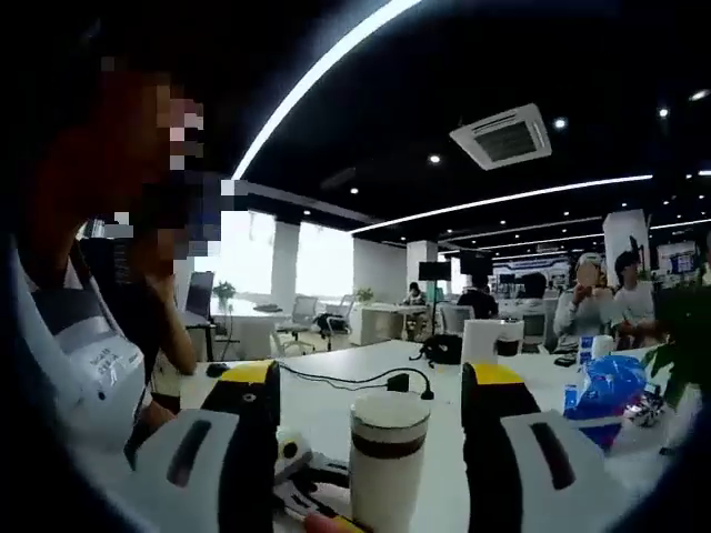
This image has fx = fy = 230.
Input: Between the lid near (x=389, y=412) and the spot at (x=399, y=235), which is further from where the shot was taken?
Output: spot at (x=399, y=235)
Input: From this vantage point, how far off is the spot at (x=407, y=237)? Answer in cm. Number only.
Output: 654.0
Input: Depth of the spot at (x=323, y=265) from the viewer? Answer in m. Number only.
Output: 5.869
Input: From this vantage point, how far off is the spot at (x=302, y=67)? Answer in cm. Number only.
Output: 159.0
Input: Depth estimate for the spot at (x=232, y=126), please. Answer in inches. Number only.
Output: 90.4
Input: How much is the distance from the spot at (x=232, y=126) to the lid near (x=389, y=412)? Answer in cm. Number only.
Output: 335.6
